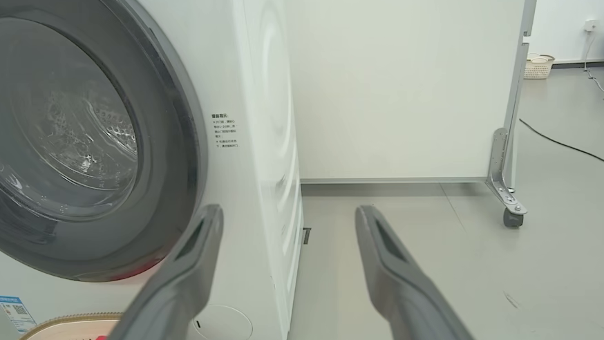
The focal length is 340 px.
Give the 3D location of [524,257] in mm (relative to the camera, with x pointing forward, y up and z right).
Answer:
(807, -205, 521)

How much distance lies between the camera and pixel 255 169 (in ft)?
1.541

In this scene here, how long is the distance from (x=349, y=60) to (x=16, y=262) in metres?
0.948

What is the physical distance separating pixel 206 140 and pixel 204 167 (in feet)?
0.119

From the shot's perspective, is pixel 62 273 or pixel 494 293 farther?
pixel 494 293

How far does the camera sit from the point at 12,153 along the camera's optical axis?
51.2 centimetres

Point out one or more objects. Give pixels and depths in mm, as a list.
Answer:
- wheeled white partition (508, 212): 943 mm

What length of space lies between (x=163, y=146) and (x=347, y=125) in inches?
29.64

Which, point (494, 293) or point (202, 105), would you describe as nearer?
point (202, 105)

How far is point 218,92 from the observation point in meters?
0.435

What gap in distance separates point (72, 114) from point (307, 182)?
0.800 metres

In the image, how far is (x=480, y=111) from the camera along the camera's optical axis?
3.432 feet

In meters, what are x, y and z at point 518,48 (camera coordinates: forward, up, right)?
(0.974, 0.322, 0.573)

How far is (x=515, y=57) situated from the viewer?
0.987 metres

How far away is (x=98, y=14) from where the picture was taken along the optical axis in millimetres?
379

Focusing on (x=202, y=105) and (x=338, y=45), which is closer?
(x=202, y=105)

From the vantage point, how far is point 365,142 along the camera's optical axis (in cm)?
111.9

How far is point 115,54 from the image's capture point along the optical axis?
396mm
